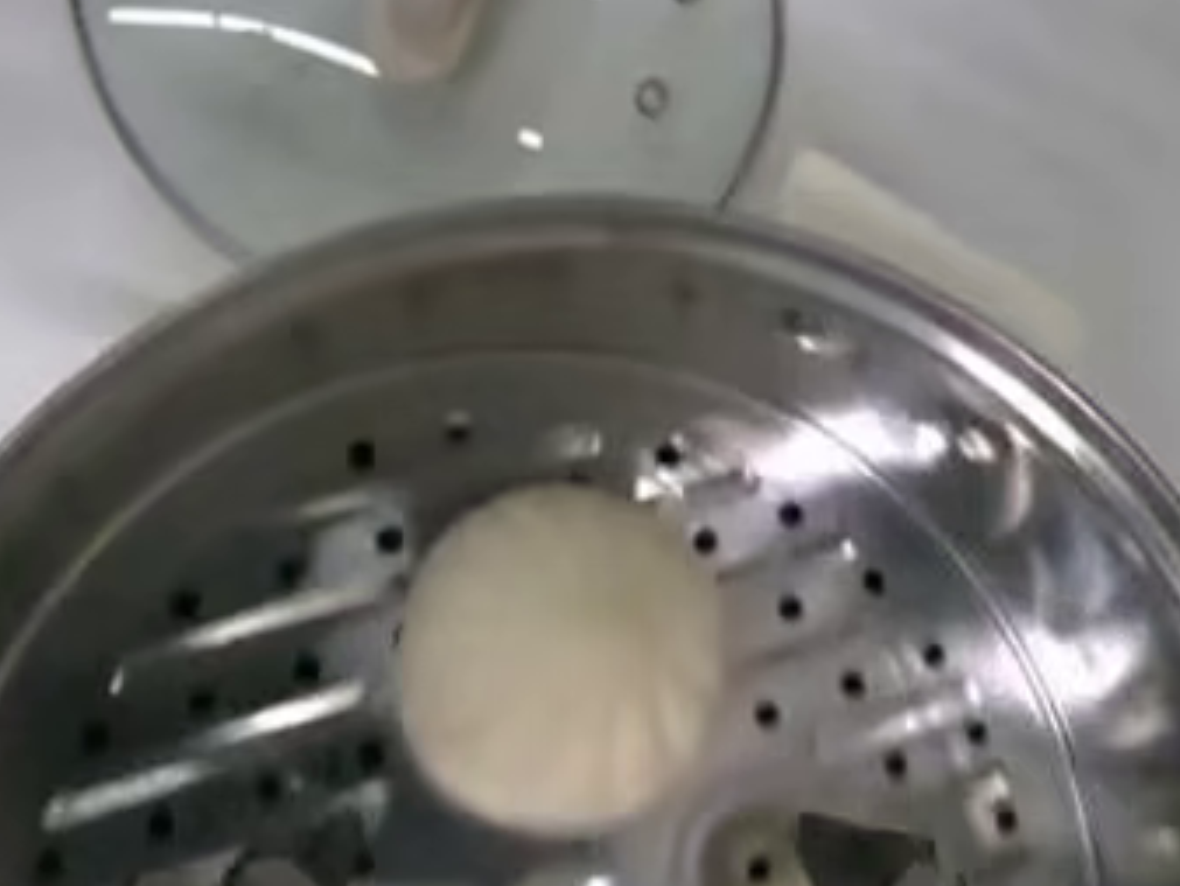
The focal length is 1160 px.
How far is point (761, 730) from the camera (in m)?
0.286
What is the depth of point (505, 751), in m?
0.245
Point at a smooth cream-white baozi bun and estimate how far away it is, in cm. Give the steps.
Position in the image: (565, 621)
Endpoints: (561, 488), (561, 835)
Span in the image = 835 - 488 = 347 px
Physical span: about 7.6 cm
Distance = focal length * physical span / span in the image = 1160 * 7.6 / 347 = 25.4 cm
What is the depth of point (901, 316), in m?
0.238
